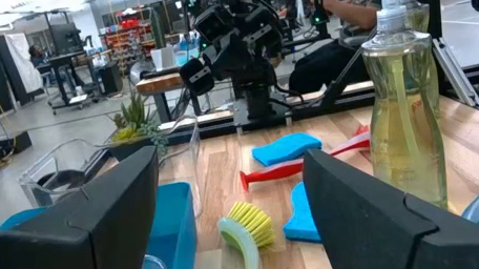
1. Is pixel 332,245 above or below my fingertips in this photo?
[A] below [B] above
A
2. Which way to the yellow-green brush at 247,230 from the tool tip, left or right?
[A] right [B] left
A
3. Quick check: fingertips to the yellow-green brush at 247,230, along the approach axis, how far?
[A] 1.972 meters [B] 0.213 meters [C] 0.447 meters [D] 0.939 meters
B
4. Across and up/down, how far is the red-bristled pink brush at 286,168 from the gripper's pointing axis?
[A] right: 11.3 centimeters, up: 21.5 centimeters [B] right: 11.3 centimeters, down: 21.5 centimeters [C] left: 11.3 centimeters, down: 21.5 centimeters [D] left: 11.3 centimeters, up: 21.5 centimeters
B
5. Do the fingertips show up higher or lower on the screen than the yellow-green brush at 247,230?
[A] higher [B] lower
A
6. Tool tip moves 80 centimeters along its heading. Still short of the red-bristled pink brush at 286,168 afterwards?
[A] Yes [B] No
B
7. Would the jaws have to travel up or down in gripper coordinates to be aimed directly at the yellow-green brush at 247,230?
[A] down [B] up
A
